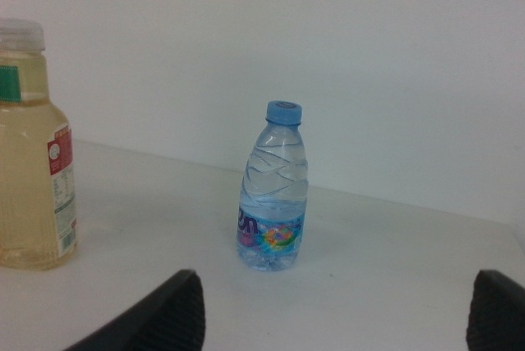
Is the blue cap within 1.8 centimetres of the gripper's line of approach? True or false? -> False
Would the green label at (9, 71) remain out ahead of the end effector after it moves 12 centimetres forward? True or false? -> True
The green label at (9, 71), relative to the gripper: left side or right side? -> Left
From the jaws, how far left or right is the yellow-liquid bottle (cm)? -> Left by 24.2 centimetres
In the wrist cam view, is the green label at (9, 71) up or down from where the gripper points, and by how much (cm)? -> Up by 3.0 centimetres
